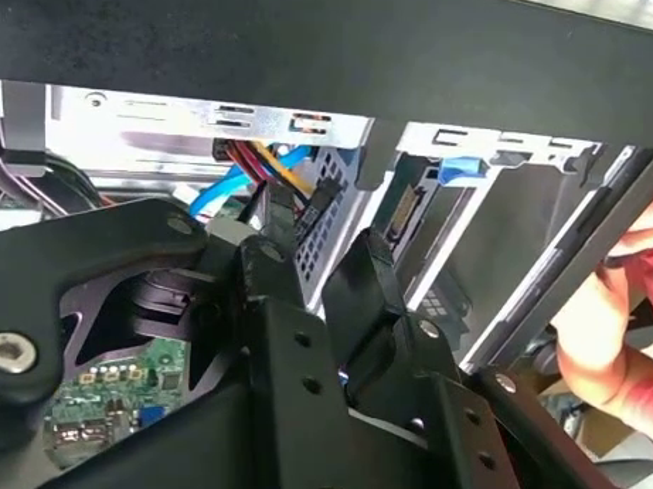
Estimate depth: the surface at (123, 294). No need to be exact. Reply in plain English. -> The z-distance from the camera to the surface at (123, 294) is 11 centimetres.
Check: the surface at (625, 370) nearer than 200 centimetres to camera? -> Yes
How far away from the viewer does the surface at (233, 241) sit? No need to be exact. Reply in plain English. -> Looking through the camera, the surface at (233, 241) is about 13 centimetres away.
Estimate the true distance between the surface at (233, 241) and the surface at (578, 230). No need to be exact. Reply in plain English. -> A string stretched from the surface at (233, 241) to the surface at (578, 230) would measure 16 centimetres.
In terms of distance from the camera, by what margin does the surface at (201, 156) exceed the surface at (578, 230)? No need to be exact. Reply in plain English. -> The depth of the surface at (201, 156) minus the depth of the surface at (578, 230) comes out to 11 centimetres.
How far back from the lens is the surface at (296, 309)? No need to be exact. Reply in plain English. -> The camera sees the surface at (296, 309) at a depth of 10 centimetres.
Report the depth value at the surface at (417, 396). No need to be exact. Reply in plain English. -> In this image, the depth of the surface at (417, 396) is roughly 11 centimetres.
